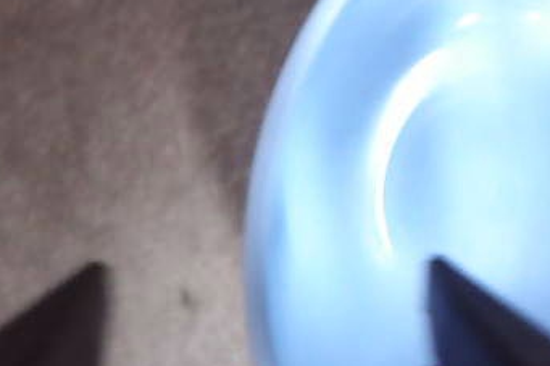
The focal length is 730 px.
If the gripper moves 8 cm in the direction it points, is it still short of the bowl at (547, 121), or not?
No

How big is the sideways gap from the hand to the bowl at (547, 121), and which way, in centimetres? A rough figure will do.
Right by 6 cm

